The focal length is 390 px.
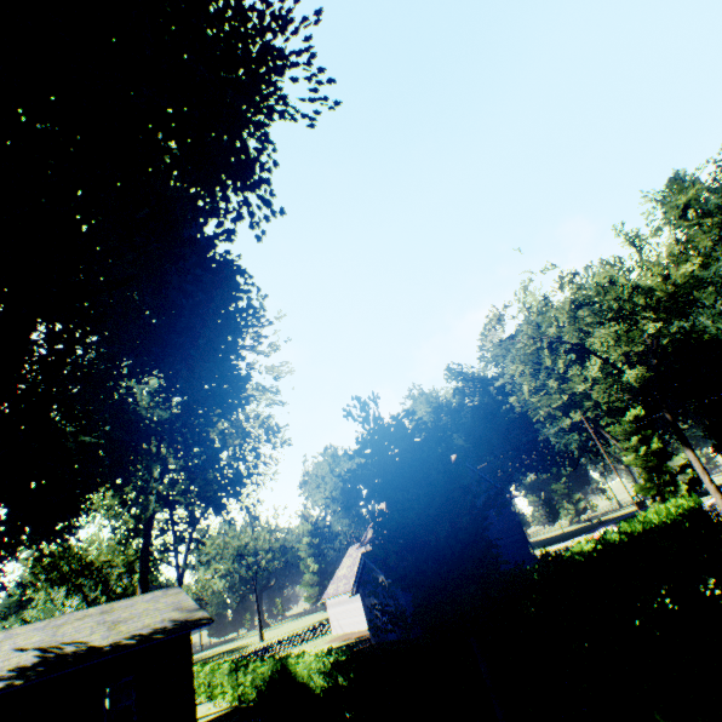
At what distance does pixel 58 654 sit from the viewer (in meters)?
14.0

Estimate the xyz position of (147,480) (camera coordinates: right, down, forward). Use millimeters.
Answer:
(-11269, 6311, 20315)

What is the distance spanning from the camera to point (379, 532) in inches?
397

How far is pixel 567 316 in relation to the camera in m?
29.9

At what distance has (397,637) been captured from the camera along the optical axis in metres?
25.8

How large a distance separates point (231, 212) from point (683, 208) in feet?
207

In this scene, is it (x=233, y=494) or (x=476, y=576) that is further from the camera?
(x=233, y=494)

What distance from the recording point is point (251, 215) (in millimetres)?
9474

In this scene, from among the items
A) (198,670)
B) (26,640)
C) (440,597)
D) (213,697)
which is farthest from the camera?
(198,670)

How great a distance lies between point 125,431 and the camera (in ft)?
66.2

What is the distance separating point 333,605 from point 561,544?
119 feet

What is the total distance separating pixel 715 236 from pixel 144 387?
217 ft

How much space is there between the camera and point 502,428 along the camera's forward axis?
71805 millimetres

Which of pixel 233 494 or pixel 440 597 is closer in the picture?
pixel 440 597

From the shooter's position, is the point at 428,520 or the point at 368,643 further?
the point at 368,643

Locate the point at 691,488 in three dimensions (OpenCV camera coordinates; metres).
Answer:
(39.88, 15.50, 46.60)

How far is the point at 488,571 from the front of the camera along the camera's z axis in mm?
9454

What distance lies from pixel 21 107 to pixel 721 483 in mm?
101135

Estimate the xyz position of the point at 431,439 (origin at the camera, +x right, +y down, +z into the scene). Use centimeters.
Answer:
(204, 227, 1115)

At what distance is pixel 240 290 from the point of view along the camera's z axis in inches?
703

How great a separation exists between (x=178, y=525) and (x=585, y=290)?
33418 millimetres

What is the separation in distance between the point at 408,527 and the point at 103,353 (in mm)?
13475

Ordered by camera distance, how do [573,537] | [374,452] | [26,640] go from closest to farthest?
1. [374,452]
2. [26,640]
3. [573,537]
